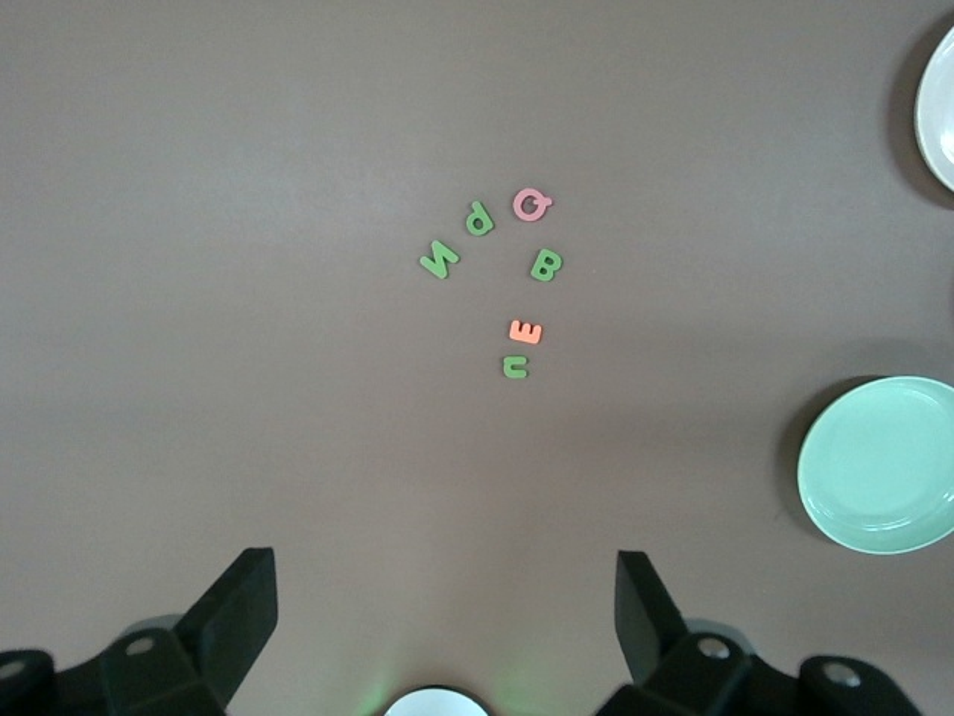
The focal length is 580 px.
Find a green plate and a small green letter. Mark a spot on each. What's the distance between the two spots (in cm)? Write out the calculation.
Green plate: pixel (875, 461), depth ≈ 62.8 cm
Small green letter: pixel (547, 261), depth ≈ 60.7 cm
Gap across the image ≈ 42.2 cm
Depth gap = 62.8 - 60.7 = 2.1 cm
Straight-line distance = √(gap across the image² + depth gap²) = √(42.2² + 2.1²) = 42.3 cm
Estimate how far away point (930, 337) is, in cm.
60.5
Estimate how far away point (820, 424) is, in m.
0.618
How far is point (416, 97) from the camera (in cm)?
58.5
